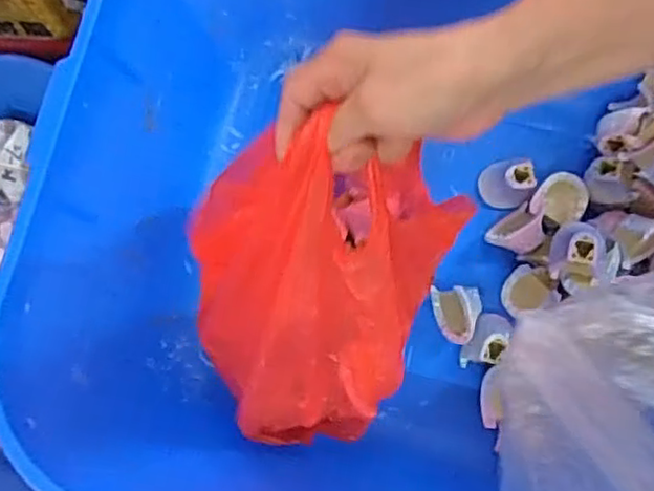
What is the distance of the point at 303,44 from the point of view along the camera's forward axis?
0.668 metres

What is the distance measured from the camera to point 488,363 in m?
0.608

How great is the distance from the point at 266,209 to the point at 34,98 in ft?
2.523

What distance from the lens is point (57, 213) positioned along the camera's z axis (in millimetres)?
499

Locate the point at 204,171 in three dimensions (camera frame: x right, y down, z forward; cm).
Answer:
(-11.5, -6.9, 64.4)

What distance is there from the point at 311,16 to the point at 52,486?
458mm

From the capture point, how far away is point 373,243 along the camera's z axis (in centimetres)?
39.7

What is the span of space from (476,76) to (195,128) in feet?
1.232

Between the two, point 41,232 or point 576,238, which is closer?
point 41,232

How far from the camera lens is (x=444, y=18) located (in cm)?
63.5

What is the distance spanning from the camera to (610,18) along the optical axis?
30.0 cm

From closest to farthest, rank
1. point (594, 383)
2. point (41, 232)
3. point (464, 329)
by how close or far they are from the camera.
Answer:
point (594, 383) → point (41, 232) → point (464, 329)

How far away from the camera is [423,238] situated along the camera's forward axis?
46.6cm

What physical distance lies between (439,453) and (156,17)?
43.3cm

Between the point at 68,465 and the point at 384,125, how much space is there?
315 mm

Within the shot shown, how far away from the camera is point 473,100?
31.8 cm

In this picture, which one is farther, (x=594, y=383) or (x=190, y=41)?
(x=190, y=41)

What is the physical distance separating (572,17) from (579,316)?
0.602ft

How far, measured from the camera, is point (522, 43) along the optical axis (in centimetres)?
30.6

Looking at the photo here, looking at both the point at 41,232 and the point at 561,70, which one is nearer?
the point at 561,70

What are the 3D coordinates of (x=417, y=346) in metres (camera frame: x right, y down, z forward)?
(0.083, 0.093, 0.628)

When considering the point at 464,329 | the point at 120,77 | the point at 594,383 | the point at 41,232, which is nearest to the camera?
the point at 594,383

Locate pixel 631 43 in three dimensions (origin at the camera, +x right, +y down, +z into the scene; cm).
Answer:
(13.7, -9.1, 30.9)
